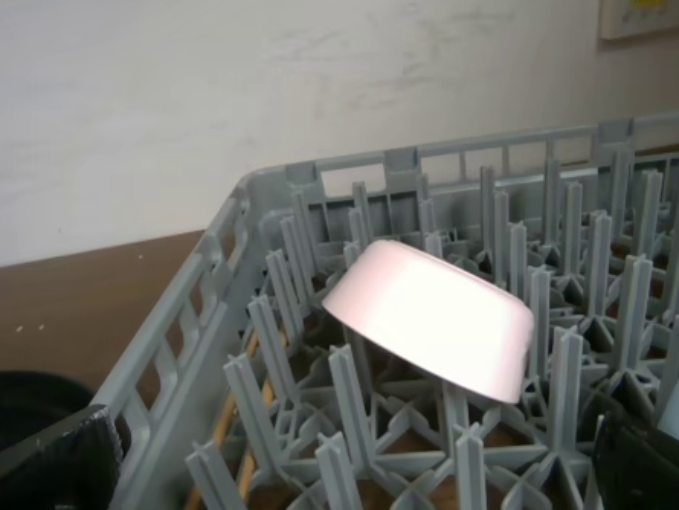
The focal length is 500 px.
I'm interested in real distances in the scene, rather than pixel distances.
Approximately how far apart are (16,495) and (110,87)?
0.58m

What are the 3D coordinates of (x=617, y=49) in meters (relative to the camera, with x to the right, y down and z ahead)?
(0.323, -0.238, 0.561)

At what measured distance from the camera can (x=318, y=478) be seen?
278 millimetres

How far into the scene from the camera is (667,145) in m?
0.46

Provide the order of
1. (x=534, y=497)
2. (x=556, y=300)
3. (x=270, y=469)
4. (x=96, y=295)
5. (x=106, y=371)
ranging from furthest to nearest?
(x=96, y=295) > (x=106, y=371) > (x=556, y=300) > (x=270, y=469) > (x=534, y=497)

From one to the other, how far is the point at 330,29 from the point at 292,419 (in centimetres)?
41.8

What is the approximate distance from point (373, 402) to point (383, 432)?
0.068 ft

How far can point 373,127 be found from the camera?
593 mm

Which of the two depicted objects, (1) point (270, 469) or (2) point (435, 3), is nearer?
(1) point (270, 469)

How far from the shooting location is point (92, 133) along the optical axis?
1.908 ft

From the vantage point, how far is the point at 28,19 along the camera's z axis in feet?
1.72

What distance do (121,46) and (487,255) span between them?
44.6 centimetres

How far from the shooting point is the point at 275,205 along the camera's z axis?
486mm

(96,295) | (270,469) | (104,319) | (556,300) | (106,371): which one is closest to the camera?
(270,469)

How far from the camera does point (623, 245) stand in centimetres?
41.8

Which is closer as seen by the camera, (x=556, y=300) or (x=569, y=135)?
(x=556, y=300)

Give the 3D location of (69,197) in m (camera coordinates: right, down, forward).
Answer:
(-0.334, -0.071, 0.616)

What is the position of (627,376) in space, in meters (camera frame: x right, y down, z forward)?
(0.172, 0.072, 0.290)

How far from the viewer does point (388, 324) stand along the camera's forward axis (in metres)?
0.24

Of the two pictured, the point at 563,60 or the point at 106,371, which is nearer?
the point at 106,371

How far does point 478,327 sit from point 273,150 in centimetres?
42.3

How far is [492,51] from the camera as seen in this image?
557 mm

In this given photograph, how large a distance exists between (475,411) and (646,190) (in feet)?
0.71
